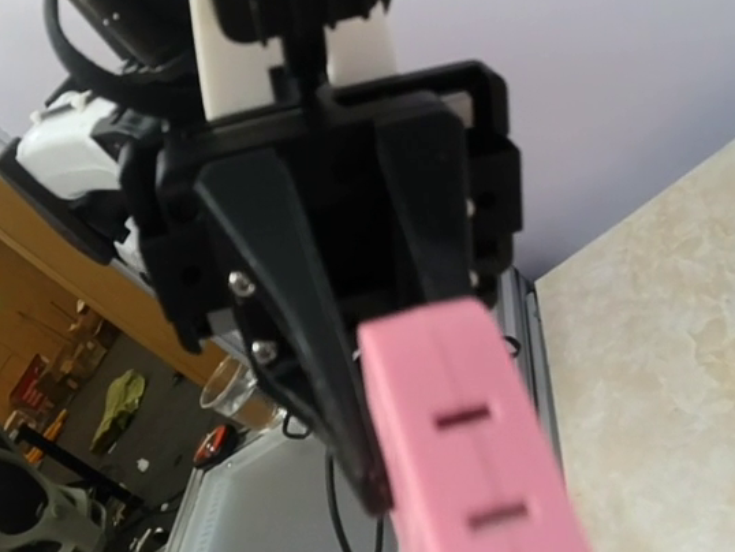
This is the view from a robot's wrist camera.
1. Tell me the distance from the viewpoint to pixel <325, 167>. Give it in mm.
162 millimetres.
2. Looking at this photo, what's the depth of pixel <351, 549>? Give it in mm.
610 millimetres.
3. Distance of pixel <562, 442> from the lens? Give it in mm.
502 millimetres.
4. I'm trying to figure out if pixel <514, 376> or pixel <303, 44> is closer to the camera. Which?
Pixel <514, 376>.
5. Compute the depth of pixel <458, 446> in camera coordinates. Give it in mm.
76 millimetres.
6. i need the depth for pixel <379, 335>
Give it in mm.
89 millimetres.
